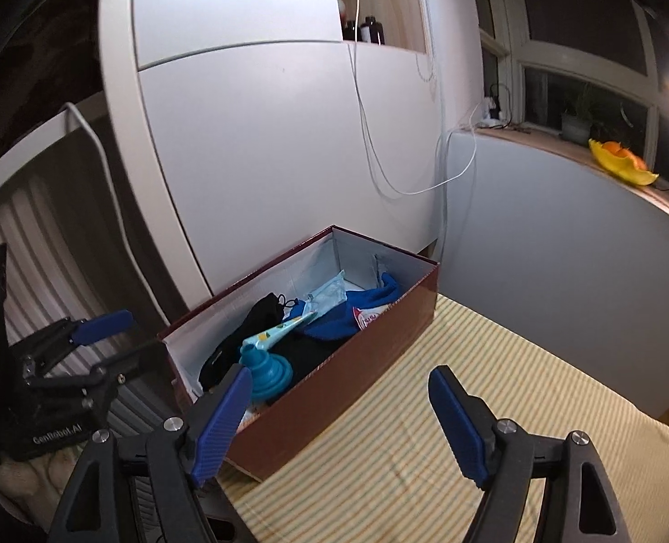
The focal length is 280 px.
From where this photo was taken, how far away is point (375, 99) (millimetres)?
424 mm.

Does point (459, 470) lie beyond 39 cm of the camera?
no

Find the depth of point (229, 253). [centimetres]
Roughly 36.3 cm.

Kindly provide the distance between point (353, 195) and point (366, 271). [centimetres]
approx 14.9 cm

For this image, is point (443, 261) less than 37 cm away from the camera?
no

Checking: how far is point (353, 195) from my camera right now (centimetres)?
Roughly 48.5 cm.

